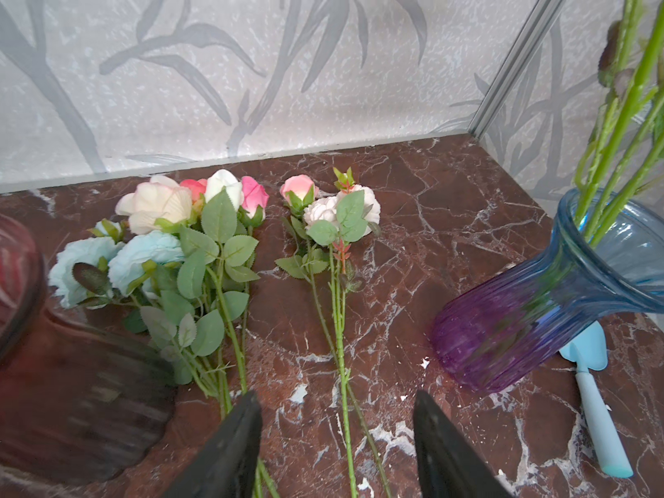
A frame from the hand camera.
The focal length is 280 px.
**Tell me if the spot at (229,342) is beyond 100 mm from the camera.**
yes

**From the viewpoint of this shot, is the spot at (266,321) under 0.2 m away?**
no

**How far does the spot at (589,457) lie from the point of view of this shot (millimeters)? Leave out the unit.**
316

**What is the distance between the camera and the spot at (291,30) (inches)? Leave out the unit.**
16.4

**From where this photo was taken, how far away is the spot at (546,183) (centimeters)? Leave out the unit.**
61.5

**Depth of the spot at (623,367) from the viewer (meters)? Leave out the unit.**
0.388

